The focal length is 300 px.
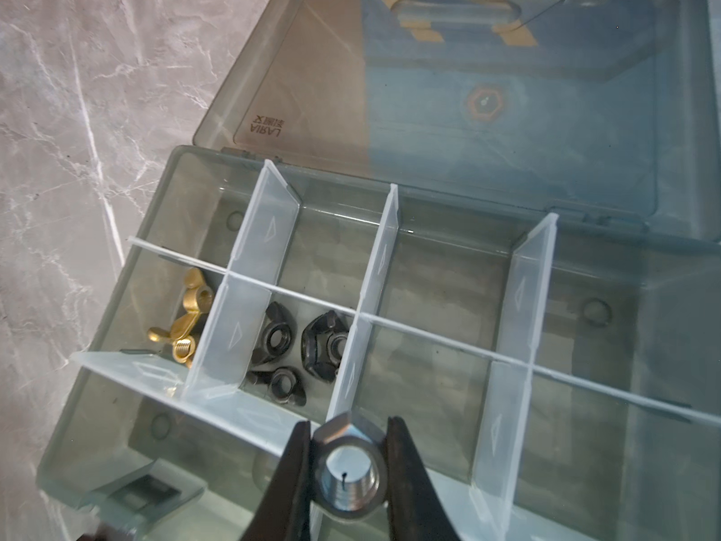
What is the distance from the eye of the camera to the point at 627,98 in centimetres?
20.0

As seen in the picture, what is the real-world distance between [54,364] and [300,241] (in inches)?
8.47

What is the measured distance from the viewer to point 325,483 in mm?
81

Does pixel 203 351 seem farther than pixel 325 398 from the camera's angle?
No

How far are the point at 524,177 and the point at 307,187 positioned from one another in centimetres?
14.1

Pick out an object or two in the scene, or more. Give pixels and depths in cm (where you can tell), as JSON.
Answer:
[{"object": "lid", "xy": [488, 117], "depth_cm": 21.4}, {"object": "silver nut", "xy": [350, 472], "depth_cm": 8.2}, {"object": "clear divider", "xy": [383, 260]}]

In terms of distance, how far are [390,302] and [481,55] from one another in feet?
0.609

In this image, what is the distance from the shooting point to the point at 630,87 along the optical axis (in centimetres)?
20.1

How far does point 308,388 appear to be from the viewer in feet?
0.627

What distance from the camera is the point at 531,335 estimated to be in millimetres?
129

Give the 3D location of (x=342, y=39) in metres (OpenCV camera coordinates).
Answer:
(-0.016, -0.182, 0.250)

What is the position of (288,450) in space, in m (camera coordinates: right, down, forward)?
(-0.019, 0.044, 0.080)

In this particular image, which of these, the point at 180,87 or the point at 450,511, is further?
the point at 180,87

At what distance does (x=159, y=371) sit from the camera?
0.176 metres

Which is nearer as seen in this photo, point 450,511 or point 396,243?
point 450,511

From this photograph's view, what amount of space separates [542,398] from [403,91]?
0.698 feet

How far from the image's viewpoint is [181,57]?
0.916 feet

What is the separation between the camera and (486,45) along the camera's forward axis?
8.90 inches
